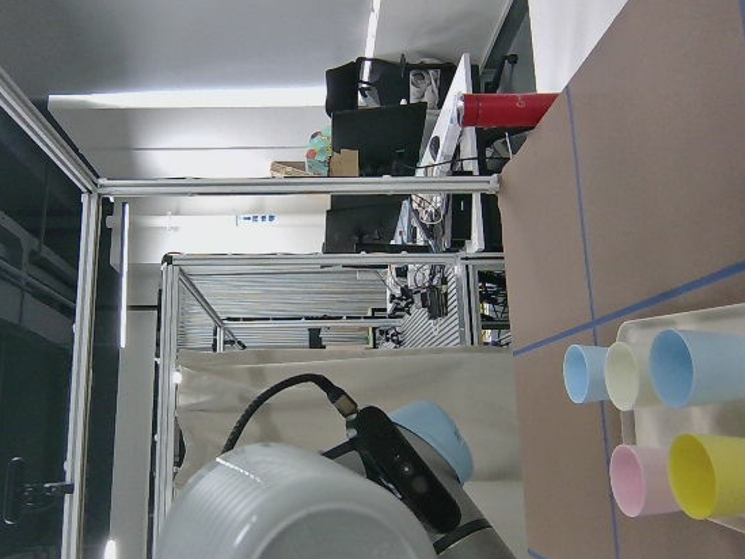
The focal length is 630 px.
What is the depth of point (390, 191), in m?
1.403
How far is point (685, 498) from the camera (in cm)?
58.0
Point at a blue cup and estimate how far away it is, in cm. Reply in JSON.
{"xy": [585, 360], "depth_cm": 76.7}
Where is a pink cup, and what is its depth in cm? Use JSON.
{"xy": [639, 468], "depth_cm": 66.1}
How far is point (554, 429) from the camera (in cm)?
110.8
